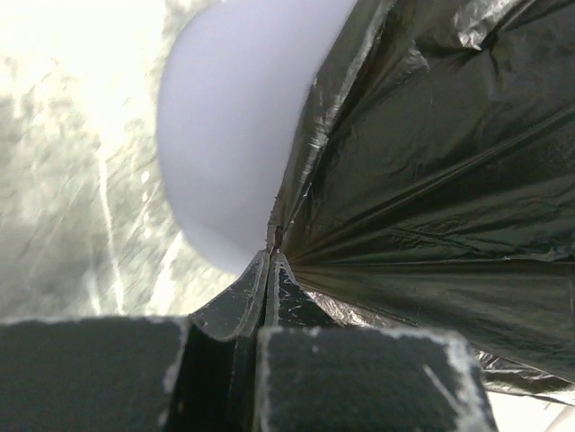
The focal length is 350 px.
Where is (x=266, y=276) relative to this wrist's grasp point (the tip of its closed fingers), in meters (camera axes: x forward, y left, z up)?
(-0.036, 0.000, -0.001)

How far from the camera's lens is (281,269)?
0.394 ft

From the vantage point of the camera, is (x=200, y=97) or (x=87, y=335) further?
(x=200, y=97)

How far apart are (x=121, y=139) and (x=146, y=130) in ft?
0.05

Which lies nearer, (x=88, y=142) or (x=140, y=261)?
(x=88, y=142)

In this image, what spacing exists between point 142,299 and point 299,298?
122mm

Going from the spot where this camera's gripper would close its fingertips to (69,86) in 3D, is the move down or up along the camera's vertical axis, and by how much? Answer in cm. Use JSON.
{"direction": "up", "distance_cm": 7.2}

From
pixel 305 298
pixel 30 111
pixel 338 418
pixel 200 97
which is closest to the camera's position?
pixel 338 418

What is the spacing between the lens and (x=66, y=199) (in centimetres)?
14.7

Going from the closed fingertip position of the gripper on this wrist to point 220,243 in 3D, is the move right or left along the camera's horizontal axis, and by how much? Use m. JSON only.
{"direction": "left", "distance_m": 0.038}

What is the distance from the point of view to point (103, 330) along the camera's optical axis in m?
0.03

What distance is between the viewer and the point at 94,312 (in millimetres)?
161

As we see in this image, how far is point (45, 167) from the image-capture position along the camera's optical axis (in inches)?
5.48

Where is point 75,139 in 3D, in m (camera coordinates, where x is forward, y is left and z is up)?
(0.148, 0.090, 0.033)

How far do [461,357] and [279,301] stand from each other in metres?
0.06

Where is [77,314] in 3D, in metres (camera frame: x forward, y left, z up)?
(0.155, 0.093, -0.043)

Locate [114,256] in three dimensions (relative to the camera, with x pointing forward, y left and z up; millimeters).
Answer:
(169, 83, -18)

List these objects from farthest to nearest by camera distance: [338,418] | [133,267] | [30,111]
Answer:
[133,267]
[30,111]
[338,418]

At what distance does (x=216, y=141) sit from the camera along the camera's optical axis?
0.23m

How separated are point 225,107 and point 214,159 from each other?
3.7cm

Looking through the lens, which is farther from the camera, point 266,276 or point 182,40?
point 182,40

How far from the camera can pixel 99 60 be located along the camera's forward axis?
155 millimetres

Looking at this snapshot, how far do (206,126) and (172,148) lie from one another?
31 mm

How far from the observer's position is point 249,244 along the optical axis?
263mm

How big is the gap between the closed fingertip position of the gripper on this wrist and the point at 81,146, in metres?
0.10

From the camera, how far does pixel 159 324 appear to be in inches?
1.36

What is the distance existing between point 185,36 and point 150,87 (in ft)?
0.14
